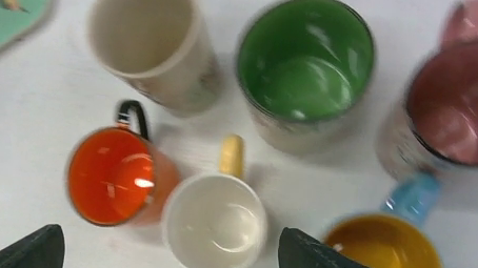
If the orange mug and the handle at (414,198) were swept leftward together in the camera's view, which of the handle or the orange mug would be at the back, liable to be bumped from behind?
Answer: the handle
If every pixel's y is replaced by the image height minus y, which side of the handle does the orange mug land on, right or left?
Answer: left
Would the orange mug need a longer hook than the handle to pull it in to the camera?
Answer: yes
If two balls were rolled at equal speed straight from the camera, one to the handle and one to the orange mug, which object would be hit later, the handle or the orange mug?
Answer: the orange mug
